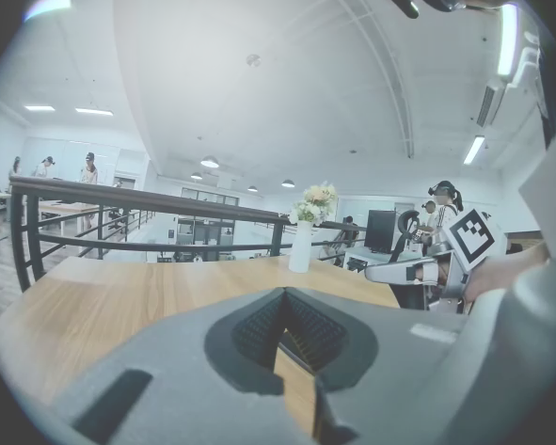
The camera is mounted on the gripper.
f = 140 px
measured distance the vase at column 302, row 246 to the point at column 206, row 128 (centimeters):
437
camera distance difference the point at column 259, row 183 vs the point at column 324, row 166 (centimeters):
132
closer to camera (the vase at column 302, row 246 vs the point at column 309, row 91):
vase at column 302, row 246
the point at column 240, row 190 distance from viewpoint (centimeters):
627
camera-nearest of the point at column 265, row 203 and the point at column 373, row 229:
point at column 373, row 229
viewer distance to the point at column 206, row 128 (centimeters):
329
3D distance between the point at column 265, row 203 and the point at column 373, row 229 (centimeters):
517
